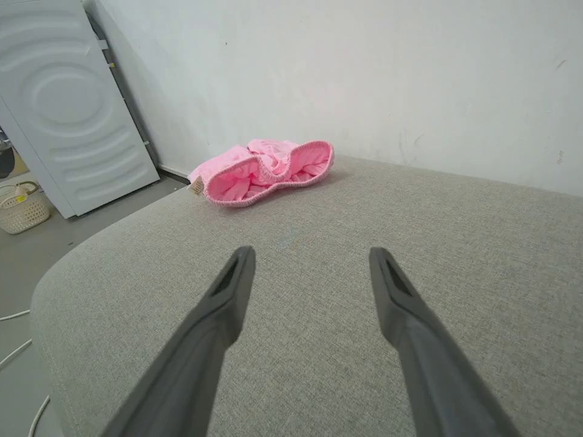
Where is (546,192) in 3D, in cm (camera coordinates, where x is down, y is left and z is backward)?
(-3.1, -29.7, -32.3)

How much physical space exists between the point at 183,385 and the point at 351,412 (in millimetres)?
141

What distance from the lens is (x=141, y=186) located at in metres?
1.778

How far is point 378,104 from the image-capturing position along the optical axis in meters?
0.607

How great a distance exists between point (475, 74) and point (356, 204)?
0.311 meters

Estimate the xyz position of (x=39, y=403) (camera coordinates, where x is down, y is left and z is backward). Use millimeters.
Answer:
(420, 573, -662)

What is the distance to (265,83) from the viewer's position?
0.833m

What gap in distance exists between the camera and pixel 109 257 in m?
0.403

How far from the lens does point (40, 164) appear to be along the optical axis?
146.4 cm

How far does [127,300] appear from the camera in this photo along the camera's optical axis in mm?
314

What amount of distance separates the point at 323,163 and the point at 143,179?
5.251 ft

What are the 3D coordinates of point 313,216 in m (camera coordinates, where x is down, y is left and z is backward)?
(-0.003, -0.026, -0.347)

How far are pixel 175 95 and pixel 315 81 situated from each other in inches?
30.97

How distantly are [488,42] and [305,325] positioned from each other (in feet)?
1.583

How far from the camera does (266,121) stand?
2.983ft

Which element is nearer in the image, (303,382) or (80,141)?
(303,382)

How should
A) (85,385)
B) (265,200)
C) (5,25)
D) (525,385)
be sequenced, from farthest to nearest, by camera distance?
(5,25) → (265,200) → (85,385) → (525,385)

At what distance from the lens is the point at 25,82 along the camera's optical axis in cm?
135.3

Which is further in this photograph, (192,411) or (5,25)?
(5,25)

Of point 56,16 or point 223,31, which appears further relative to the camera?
point 56,16

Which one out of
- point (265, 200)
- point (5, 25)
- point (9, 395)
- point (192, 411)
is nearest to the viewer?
point (192, 411)

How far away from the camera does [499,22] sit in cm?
40.3

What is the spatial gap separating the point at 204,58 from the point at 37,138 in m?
0.990
